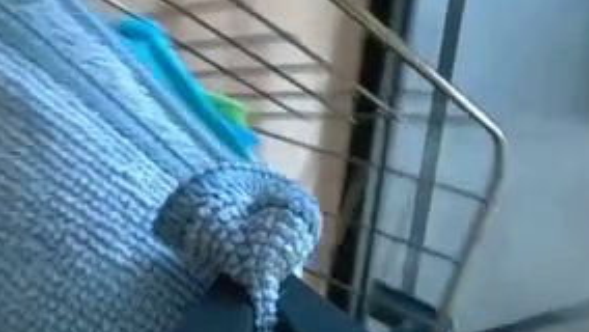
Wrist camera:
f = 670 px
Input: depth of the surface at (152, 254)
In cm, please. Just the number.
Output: 11.2
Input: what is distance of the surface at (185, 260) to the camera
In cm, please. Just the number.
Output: 10.6
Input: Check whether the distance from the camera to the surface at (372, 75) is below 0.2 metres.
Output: no
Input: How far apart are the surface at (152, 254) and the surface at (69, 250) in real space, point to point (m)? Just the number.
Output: 0.014
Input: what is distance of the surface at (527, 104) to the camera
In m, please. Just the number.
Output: 2.389
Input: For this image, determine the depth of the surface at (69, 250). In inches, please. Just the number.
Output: 4.3
